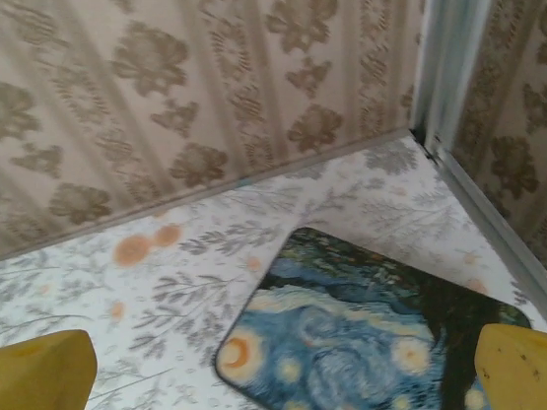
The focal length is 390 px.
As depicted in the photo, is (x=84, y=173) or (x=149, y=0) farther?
(x=84, y=173)

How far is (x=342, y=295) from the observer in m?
0.267

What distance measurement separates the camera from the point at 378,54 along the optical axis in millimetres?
391

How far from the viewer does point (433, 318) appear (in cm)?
24.7

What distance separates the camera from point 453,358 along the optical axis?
231mm

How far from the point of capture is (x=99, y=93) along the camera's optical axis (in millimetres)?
345

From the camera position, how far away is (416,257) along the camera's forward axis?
14.01 inches

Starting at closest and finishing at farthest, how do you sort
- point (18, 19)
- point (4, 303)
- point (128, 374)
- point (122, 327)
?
point (18, 19)
point (128, 374)
point (122, 327)
point (4, 303)

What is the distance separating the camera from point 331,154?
1.492 ft

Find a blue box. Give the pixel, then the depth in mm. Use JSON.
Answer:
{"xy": [357, 346], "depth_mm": 245}

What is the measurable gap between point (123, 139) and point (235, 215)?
138 millimetres

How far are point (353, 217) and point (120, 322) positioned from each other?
249mm

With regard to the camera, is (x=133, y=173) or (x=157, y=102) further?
(x=133, y=173)

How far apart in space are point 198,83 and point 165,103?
0.127 feet

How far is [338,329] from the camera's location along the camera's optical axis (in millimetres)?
253

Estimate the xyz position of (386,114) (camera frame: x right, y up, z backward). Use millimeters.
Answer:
(136, 108, -456)

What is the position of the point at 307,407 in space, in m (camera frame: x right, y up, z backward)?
(0.020, -0.121, -0.229)

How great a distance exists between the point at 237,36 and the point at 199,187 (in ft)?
0.615
